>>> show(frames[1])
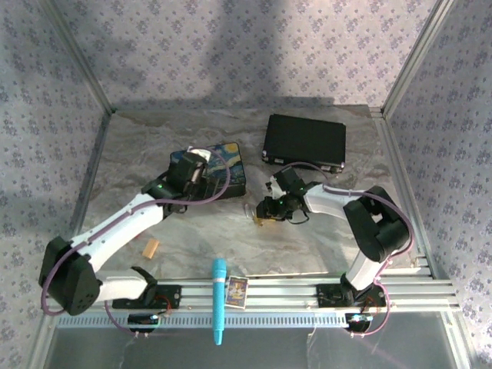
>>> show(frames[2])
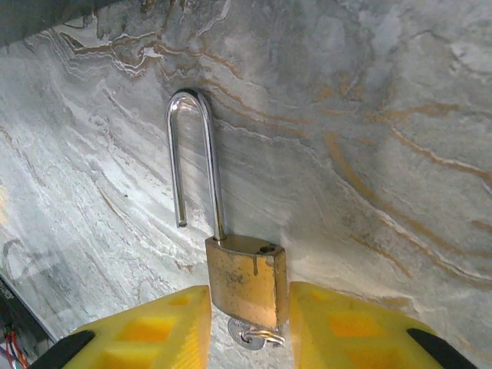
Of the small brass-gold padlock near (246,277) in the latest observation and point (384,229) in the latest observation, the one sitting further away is the small brass-gold padlock near (246,277) in the latest observation.
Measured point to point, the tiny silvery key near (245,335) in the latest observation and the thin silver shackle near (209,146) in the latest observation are 7.6 cm apart.
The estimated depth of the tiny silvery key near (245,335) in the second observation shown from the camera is 11.9 cm.
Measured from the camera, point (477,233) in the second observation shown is 6.7 cm away.
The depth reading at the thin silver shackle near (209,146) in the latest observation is 10.7 cm.
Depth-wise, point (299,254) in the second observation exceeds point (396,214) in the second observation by 2.1 cm.
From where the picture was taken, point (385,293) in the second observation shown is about 8.3 cm away.
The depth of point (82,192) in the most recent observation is 17.9 cm.
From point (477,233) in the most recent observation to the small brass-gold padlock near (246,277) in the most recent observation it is 6.5 cm.
